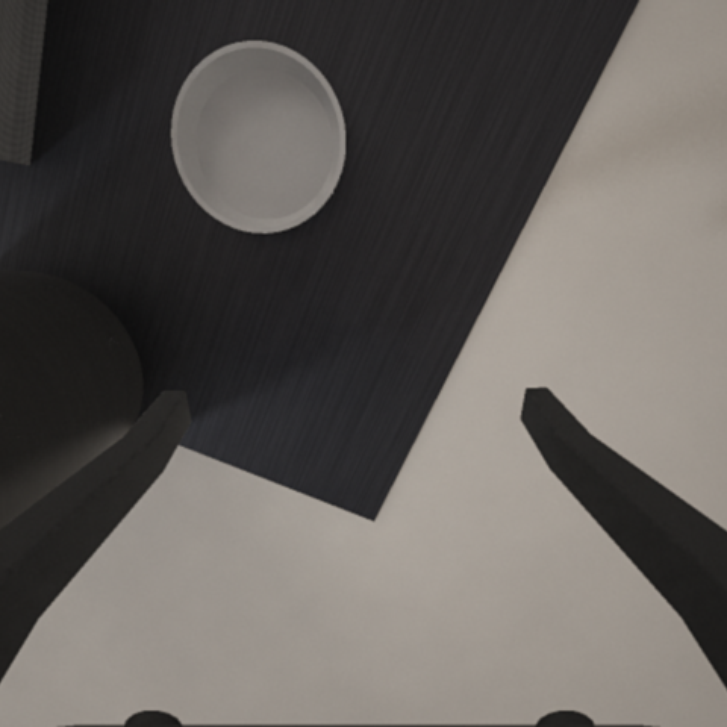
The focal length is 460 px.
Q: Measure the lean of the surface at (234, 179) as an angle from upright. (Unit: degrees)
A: 90
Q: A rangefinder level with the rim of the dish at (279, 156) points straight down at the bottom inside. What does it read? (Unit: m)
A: 0.01
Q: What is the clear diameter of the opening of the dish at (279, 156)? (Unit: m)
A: 0.06
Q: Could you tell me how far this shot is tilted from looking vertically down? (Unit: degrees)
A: 16
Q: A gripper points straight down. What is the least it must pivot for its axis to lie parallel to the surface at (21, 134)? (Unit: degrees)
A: 0
